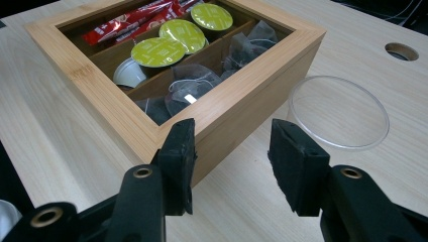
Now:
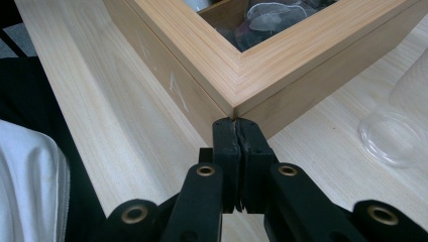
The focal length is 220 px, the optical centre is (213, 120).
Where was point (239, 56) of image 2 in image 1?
[157, 129]
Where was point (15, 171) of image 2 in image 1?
out of view
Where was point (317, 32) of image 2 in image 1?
[213, 103]
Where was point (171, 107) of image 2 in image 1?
[122, 160]
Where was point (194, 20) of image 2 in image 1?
[125, 103]
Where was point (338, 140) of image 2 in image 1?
[259, 170]
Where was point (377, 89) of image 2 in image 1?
hidden
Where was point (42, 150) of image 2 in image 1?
[2, 217]
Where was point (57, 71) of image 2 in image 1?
[13, 139]
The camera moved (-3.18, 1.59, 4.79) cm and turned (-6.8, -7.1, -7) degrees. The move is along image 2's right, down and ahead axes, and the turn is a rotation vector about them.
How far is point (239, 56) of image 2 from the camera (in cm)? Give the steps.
In image 1: (157, 129)
Lens distortion: small
Without the rotation = (157, 129) rotated by (6.8, 7.1, 7) degrees = (186, 98)
Disparity in x = 186 − 239 = -53 px
Pixels from centre = 186 − 213 = -27 px
Depth = (focal length × move right − pixels from centre × move ahead) ÷ disparity = (220 × (-3.18) − (-27) × 4.79) ÷ (-53) = (-699.6 − (-129.33)) ÷ (-53) = -570.27 ÷ (-53) = 10.8 cm
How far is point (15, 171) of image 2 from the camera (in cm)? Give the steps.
In image 1: out of view, so can't triangulate
Depth by eye ≈ 19.0 cm
